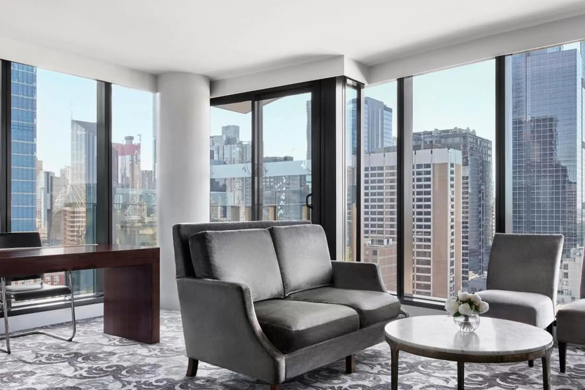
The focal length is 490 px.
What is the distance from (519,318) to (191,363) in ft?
7.30

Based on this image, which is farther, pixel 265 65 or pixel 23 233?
pixel 265 65

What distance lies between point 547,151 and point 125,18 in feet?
12.2

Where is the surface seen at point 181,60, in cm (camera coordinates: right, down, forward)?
(-117, -142, 525)

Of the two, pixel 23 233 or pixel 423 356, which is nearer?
pixel 423 356

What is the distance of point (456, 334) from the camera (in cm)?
252

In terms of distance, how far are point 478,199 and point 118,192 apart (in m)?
3.80

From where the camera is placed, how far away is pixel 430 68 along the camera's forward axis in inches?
189

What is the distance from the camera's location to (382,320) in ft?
11.2

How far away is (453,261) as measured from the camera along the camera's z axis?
473 centimetres

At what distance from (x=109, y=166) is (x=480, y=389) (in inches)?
167

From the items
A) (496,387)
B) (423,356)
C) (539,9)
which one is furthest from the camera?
(539,9)

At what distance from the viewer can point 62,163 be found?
5029 millimetres

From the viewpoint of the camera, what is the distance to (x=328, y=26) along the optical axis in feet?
13.9

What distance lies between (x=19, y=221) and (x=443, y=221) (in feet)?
13.3

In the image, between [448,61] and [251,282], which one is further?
[448,61]

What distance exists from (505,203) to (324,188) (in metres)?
1.75

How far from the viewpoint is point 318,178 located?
5.21m

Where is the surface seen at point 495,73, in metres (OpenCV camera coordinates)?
(1.85, -1.11, 4.47)

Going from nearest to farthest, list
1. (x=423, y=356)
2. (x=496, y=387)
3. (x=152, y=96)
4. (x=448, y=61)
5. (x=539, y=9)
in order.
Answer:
1. (x=423, y=356)
2. (x=496, y=387)
3. (x=539, y=9)
4. (x=448, y=61)
5. (x=152, y=96)

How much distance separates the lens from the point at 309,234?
395cm

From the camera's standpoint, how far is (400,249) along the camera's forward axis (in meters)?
5.07

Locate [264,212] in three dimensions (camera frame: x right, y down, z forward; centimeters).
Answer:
(-32, 21, 572)
